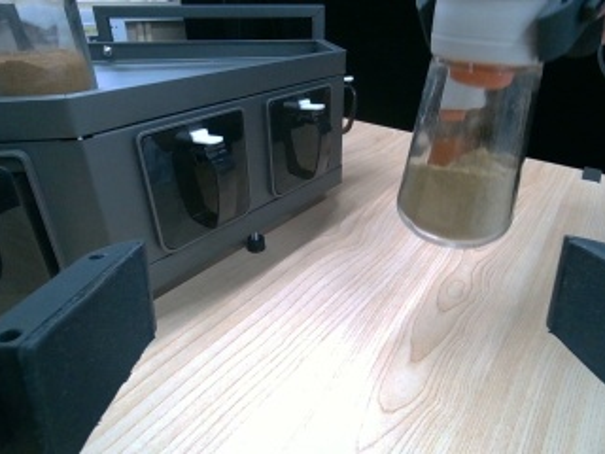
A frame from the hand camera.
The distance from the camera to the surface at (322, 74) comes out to 33 centimetres.
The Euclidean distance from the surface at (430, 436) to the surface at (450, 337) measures 7 centimetres.
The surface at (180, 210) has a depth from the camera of 25 centimetres.
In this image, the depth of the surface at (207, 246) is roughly 28 centimetres.
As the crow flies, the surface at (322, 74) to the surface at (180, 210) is 17 centimetres.
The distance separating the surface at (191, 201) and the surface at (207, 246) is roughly 4 centimetres.
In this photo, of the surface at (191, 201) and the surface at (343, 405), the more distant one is the surface at (191, 201).
